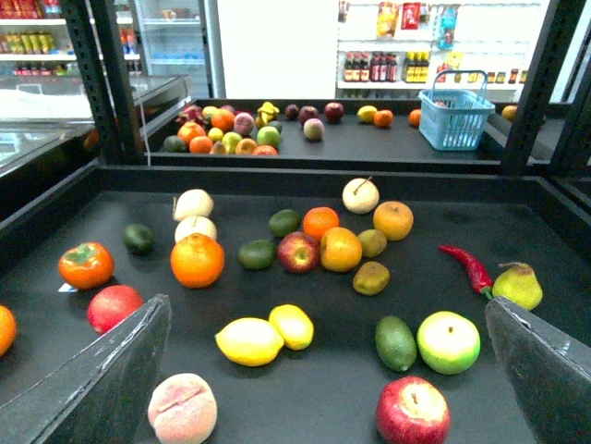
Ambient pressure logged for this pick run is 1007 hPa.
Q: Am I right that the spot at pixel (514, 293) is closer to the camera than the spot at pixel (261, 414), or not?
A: no
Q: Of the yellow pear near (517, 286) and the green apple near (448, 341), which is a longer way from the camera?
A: yellow pear
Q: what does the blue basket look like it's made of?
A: It looks like plastic.
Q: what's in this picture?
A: Various fruits and a red chilli are spread out on a dark surface, with more fruit, a blue basket and stocked shop shelves behind them.
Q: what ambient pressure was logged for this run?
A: The logged ambient pressure was 1007 hPa.
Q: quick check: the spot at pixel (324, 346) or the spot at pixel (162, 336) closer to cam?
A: spot at pixel (162, 336)
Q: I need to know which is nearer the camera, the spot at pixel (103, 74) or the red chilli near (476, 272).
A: red chilli near (476, 272)
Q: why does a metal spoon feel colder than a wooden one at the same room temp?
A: Metal conducts heat away from your hand faster than wood does.
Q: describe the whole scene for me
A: A dark display surface holds scattered fruit in red, orange, yellow and green, plus a red chilli, with gripper fingers at the left and right edges. Behind it is another dark surface with more fruit and a light blue basket. Shelves with bottles and other packaged goods are in the background, like a small shop.
